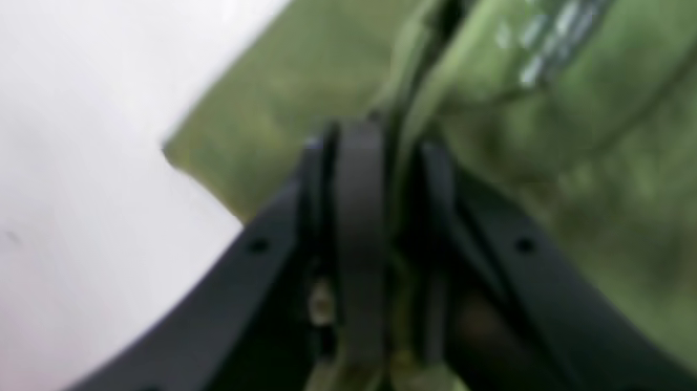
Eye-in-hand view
How far off is the surface at (86, 70) from whoever took this picture?
A. 44.9 centimetres
B. 21.1 centimetres
C. 30.8 centimetres
B
closest to cam between the surface at (571, 143) and the surface at (286, 86)?
A. the surface at (286, 86)
B. the surface at (571, 143)
B
Can you tell how far the surface at (208, 152) is from the camera?
A. 18.5 centimetres
B. 8.6 centimetres
A
Which object lies further away from the lens, the surface at (254, 109) or the surface at (636, 139)?
A. the surface at (636, 139)
B. the surface at (254, 109)
B
camera to the surface at (266, 306) distance pls
A. 27.0 centimetres
B. 3.9 centimetres
C. 14.2 centimetres
D. 7.4 centimetres
D
How far does the surface at (208, 152) sit from the surface at (571, 143)?
A. 10.9 centimetres
B. 3.0 centimetres
C. 5.7 centimetres
A
Distance of the surface at (254, 109) relative to the surface at (286, 86) (cm)?
1.2 centimetres.
